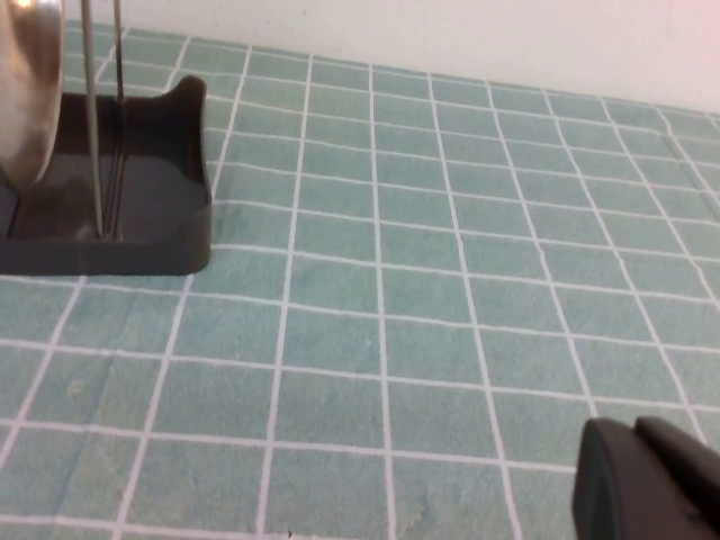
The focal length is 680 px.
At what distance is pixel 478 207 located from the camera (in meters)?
0.427

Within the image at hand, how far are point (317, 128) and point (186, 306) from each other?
19.4cm

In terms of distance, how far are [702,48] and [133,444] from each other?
1.758 ft

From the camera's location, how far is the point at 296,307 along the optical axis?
1.101 ft

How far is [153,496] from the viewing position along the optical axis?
25.2cm

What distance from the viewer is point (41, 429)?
26.4 cm

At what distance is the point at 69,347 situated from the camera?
0.296 m

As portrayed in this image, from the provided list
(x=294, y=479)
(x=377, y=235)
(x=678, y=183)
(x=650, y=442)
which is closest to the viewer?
(x=650, y=442)

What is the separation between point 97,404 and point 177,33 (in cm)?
37.0

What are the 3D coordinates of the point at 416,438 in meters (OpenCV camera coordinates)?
(0.025, 0.065, 0.290)

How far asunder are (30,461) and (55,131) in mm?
183

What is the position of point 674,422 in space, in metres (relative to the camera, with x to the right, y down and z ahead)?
(0.147, 0.064, 0.320)

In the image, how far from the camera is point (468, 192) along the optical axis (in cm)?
43.7

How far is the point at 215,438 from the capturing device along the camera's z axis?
0.899ft

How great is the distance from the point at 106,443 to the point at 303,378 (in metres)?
0.084

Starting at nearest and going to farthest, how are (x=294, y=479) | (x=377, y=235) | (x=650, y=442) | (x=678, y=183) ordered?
(x=650, y=442), (x=294, y=479), (x=377, y=235), (x=678, y=183)

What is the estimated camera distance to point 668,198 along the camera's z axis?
1.546ft

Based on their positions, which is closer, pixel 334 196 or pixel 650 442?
pixel 650 442

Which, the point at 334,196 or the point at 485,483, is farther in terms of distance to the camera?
the point at 334,196

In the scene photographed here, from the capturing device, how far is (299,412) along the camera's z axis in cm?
29.0

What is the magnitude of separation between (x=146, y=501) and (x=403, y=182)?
25.7cm

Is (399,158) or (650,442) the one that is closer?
(650,442)

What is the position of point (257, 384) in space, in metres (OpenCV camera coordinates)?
(-0.044, 0.043, 0.297)
